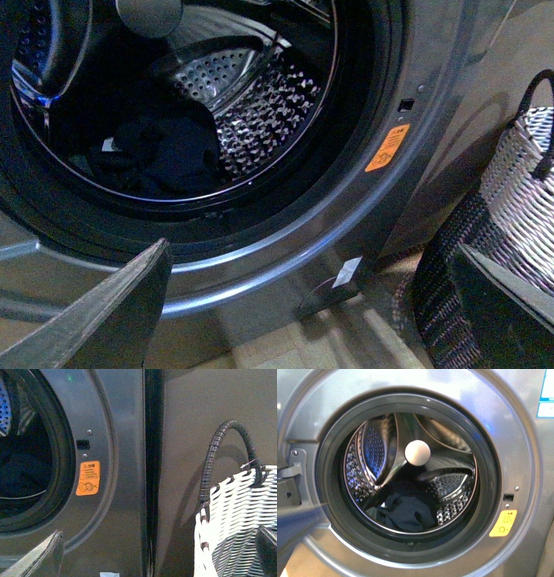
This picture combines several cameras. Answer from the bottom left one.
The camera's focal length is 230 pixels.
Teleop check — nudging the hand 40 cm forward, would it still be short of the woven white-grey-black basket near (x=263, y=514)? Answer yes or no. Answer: no
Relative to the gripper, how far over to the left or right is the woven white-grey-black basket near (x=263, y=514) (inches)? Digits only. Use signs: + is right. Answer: 7.8
